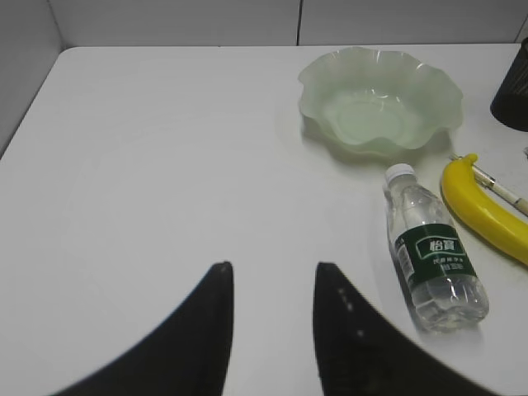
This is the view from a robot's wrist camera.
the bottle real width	5.5 cm.
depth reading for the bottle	32.8 cm.
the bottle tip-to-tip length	17.5 cm.
